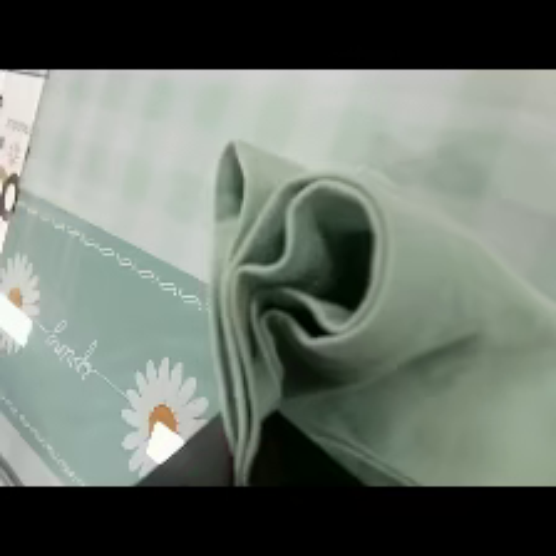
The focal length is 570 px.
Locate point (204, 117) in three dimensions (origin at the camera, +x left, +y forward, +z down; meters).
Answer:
(0.032, 0.502, -0.169)

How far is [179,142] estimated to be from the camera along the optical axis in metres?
0.523

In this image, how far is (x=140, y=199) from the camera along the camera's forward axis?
0.558 metres

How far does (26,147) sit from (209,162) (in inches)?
13.78

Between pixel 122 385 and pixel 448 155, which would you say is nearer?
pixel 448 155

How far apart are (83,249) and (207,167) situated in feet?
0.657

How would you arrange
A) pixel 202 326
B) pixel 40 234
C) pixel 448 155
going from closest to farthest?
1. pixel 448 155
2. pixel 202 326
3. pixel 40 234

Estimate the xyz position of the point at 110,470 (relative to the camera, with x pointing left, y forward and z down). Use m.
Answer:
(0.129, 0.562, 0.160)

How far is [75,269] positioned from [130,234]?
0.335ft

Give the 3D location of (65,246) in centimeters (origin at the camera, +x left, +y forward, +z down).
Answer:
(20.0, 64.8, -7.1)

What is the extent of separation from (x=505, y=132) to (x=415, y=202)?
6.1 centimetres

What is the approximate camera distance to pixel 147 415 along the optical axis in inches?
20.83

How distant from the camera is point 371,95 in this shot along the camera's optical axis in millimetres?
391

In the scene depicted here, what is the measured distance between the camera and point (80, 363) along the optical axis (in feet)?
2.006

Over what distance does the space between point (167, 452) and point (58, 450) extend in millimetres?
185

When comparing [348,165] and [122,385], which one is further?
[122,385]

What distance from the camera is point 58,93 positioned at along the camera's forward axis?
681mm

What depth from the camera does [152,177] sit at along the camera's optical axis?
0.547 m

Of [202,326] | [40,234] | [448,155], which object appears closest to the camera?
[448,155]

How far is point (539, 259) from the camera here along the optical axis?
30.7 centimetres

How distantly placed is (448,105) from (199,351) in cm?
26.6

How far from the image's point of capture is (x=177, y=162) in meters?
0.523

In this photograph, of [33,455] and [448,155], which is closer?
[448,155]
